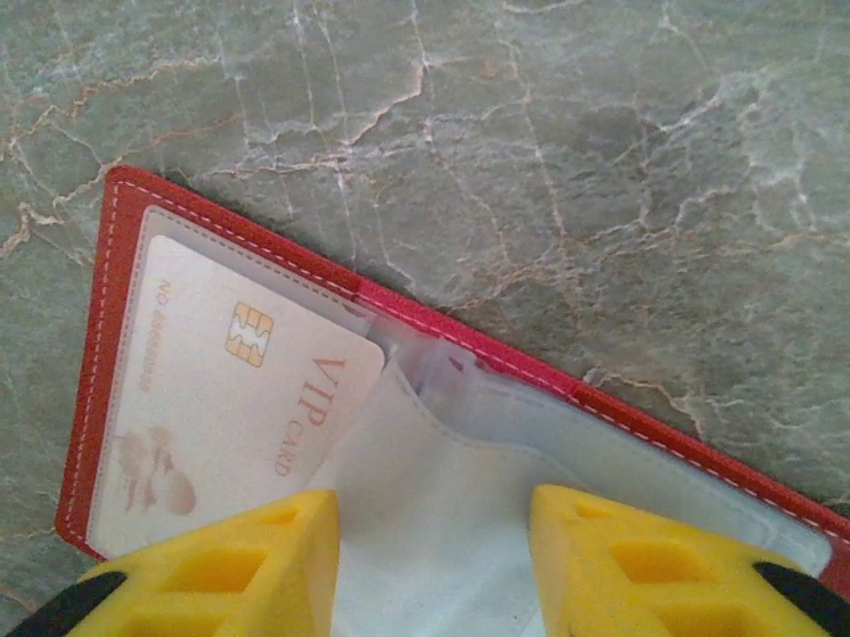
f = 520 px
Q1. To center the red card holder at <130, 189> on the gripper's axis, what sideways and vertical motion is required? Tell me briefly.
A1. About 2.5 in left and 1.9 in up.

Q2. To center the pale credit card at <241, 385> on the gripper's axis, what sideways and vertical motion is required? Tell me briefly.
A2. About 1.6 in left and 0.5 in up.

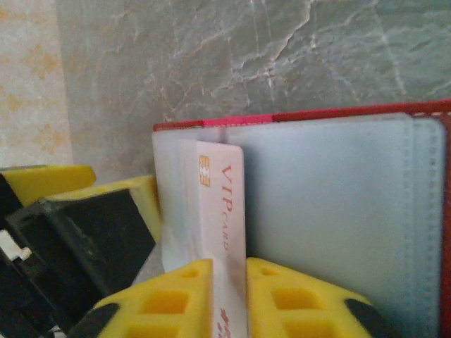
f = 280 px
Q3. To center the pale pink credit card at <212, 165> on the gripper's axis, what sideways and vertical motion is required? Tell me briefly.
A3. About 0.2 in left and 1.1 in up.

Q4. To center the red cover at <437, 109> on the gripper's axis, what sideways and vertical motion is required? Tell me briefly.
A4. About 1.6 in right and 2.3 in up.

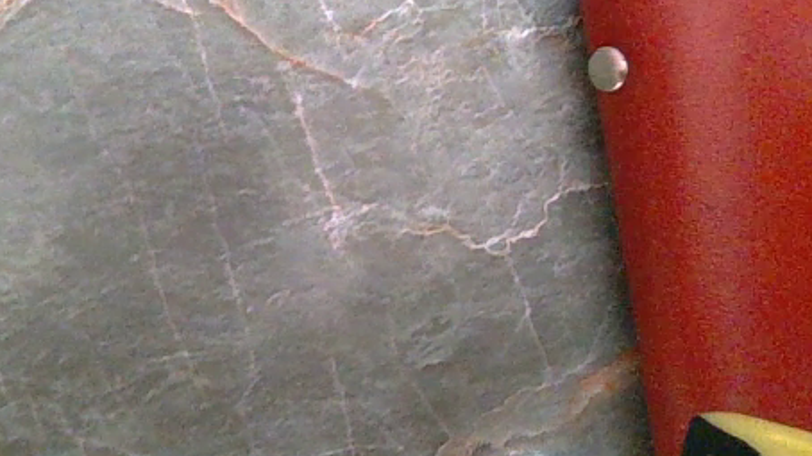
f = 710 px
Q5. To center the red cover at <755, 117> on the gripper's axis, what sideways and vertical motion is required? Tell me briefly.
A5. About 2.2 in right and 1.6 in up.

